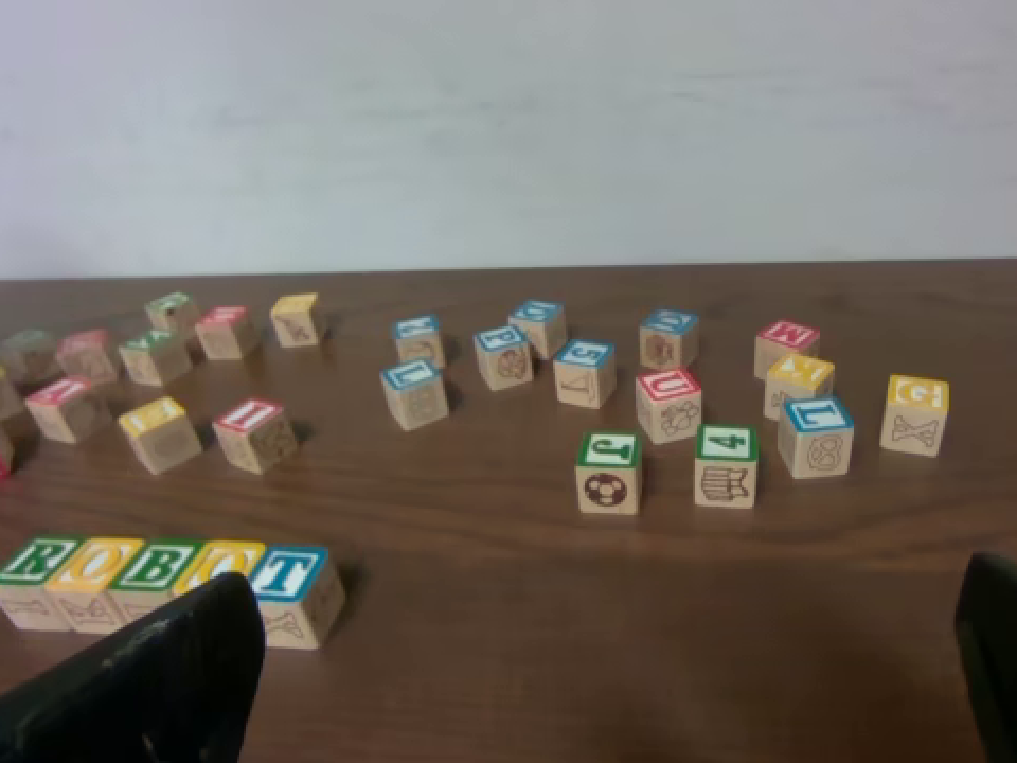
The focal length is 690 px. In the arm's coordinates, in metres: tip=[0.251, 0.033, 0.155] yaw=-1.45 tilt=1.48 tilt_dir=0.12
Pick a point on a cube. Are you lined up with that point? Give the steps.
Cube: at (611, 448)
Going straight down, the gripper lands: below the image
Offset right in the image ≈ -0.002 m
Offset up in the image ≈ 0.220 m
Image right, in the arm's axes = (cos(yaw), sin(yaw)) = (cos(-1.45), sin(-1.45)) = (0.121, -0.993)
Image up, in the arm's axes = (-sin(yaw), cos(yaw)) = (0.993, 0.121)
Move = offset right * image right + offset up * image up = -0.002 * (0.121, -0.993) + 0.220 * (0.993, 0.121) = (0.218, 0.029) m
New position = tip + move = (0.251, 0.033) + (0.218, 0.029) = (0.469, 0.062) m
Distance to move = sqrt(0.218^2 + 0.029^2) = 0.220 m
Lined up (within 0.02 m)? 0.220 >= 0.02, so no
